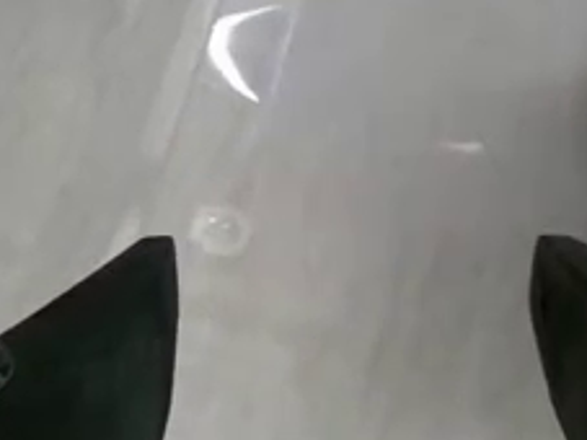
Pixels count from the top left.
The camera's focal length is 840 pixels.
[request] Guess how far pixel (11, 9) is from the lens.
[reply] ~14.2 inches.
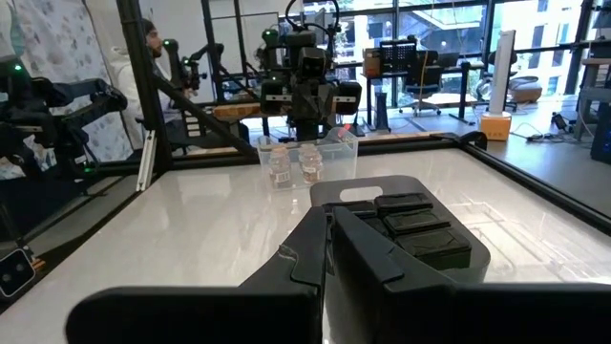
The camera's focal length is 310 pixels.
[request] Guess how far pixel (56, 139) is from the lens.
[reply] ~19.7 inches.
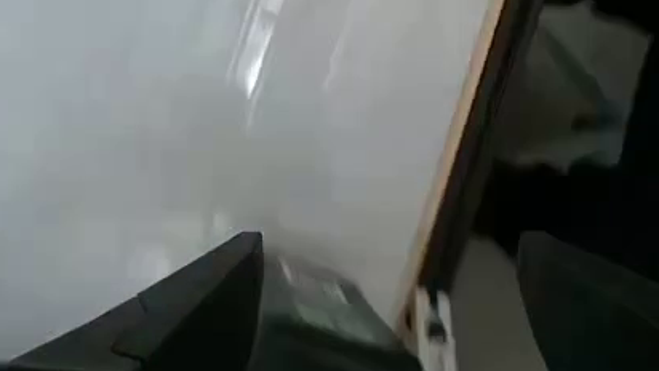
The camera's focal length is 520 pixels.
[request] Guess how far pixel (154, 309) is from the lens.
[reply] ~2.9 inches.
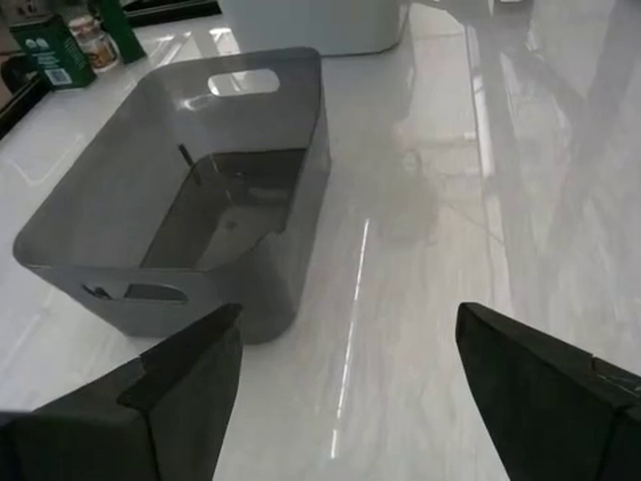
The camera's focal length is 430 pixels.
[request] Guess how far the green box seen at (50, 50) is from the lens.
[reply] ~19.6 inches.
